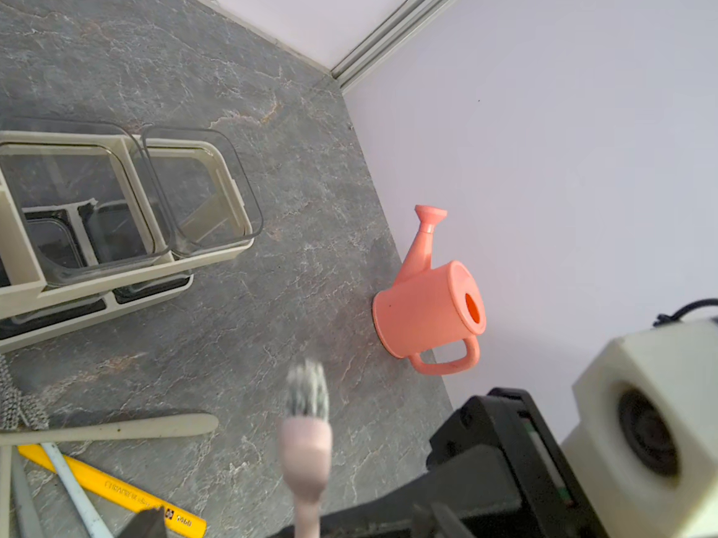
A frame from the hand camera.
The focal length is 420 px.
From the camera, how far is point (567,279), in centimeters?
roughly 69.2cm

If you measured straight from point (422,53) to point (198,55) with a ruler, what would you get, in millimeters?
roughly 422mm

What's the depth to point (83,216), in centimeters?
roughly 27.2cm

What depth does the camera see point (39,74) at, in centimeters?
roughly 30.1cm

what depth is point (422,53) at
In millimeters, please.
roughly 767mm

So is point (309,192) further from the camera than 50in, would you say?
no

